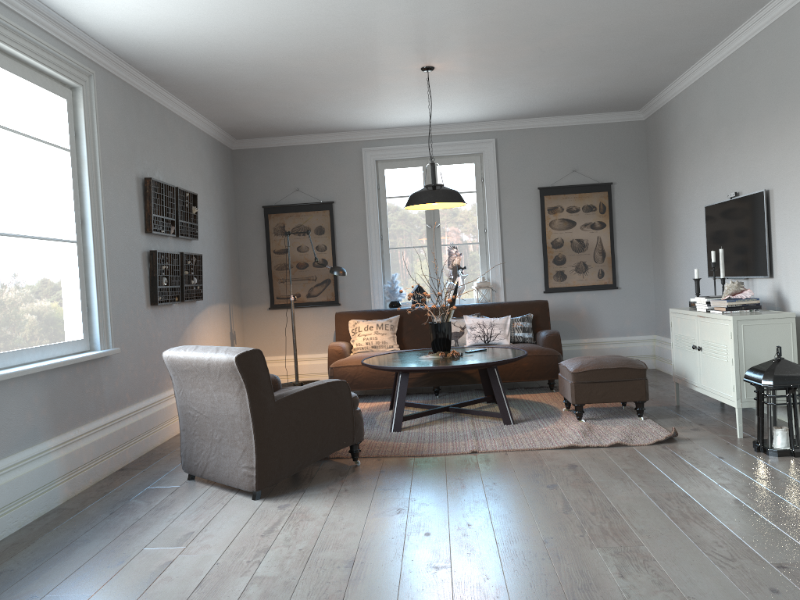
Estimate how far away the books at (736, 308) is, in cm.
461.7
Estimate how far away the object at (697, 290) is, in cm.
506.6
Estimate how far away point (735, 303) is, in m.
4.602
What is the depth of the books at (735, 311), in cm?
462.5
